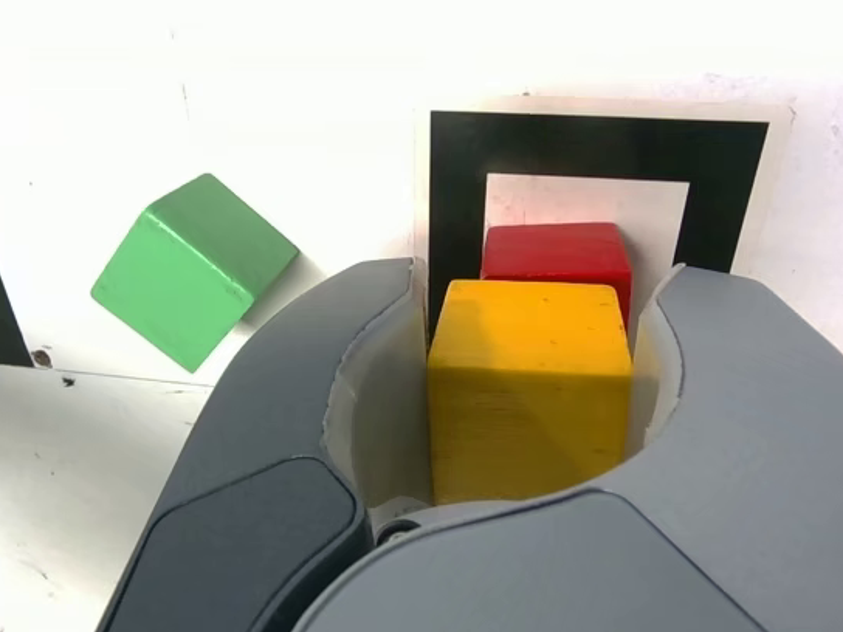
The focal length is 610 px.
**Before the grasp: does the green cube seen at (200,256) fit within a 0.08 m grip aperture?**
yes

